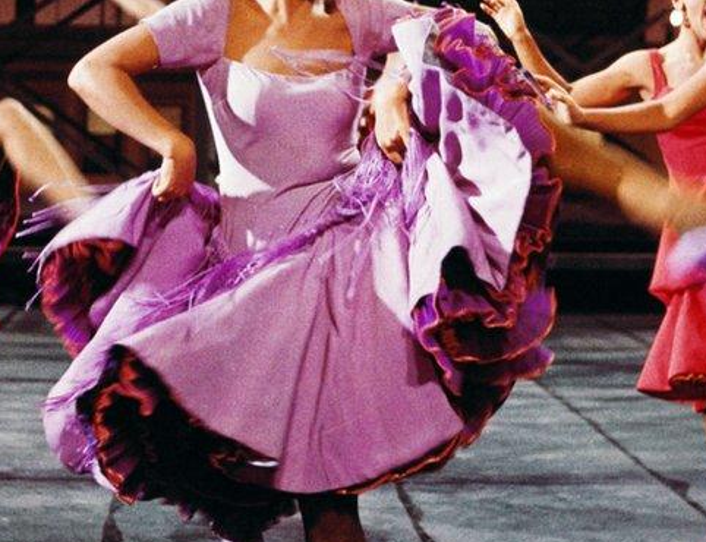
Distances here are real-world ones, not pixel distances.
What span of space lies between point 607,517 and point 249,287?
234cm

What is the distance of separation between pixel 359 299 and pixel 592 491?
2.68m

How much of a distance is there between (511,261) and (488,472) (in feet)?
9.81

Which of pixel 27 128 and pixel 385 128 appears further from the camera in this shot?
pixel 27 128

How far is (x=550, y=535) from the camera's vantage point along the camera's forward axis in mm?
4633

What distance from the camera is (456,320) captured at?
263 cm

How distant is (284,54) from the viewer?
2.99m

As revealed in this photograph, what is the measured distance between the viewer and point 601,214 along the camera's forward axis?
19.7 m

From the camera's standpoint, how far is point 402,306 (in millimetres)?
2730

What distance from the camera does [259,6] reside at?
9.98ft

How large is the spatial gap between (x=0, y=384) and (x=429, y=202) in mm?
5274

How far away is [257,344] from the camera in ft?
9.01

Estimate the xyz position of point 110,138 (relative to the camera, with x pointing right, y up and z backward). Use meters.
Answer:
(-4.47, 2.44, -32.59)

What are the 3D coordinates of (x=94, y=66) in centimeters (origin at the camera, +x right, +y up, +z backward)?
(-44, 35, -299)

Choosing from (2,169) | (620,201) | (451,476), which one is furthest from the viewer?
(451,476)

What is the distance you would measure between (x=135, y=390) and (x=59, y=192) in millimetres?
1281

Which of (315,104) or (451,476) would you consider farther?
(451,476)

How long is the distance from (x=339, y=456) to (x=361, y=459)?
35mm

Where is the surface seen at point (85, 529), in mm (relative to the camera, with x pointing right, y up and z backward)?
(-703, -679, -4663)

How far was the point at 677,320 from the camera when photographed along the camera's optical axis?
4.39 m

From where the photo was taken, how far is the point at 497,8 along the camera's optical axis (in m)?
3.68

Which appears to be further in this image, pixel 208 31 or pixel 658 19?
pixel 658 19

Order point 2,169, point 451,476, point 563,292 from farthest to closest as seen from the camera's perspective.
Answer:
point 563,292 > point 451,476 > point 2,169
